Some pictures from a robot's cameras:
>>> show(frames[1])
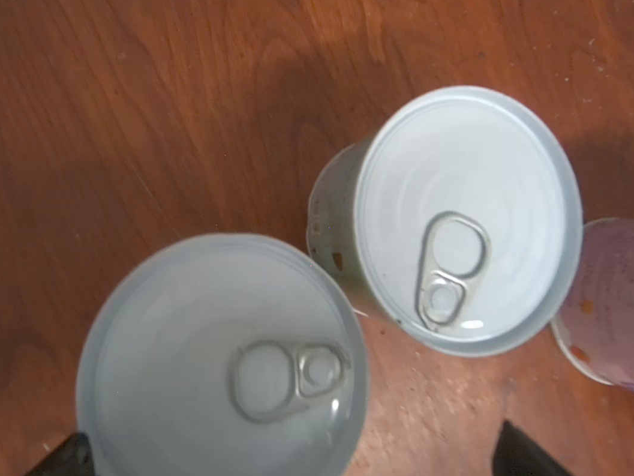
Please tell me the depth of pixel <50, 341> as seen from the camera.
15.0 cm

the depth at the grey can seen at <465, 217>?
12.5 cm

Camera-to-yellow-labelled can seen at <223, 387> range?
10.7 cm

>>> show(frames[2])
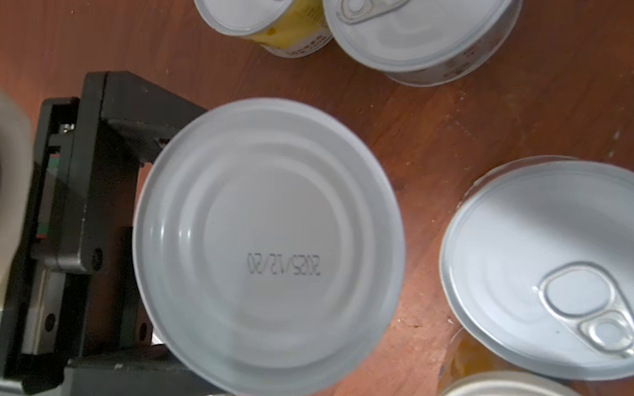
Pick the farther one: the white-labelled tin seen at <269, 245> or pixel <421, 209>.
Pixel <421, 209>

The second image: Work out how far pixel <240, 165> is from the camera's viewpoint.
9.7 cm

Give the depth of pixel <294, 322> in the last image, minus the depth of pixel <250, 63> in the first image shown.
-7.3 cm

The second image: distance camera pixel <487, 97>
21.4 cm

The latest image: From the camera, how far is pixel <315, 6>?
19.7 cm

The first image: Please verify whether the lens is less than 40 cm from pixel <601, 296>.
Yes

